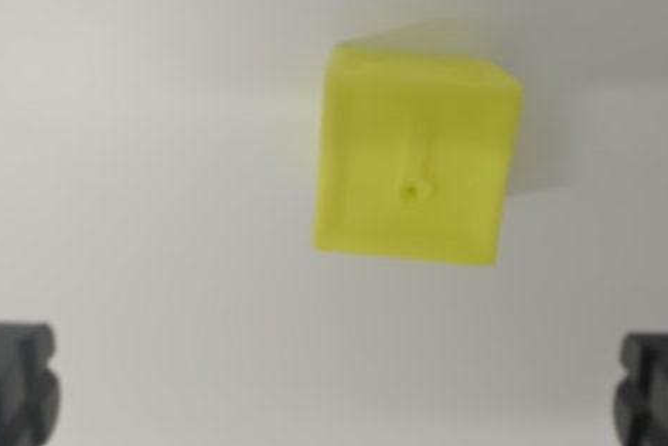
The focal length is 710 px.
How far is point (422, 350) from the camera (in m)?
0.28
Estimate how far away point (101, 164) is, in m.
0.26
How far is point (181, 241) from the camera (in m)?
0.27
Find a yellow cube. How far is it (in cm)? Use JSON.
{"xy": [419, 126], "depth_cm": 20.3}
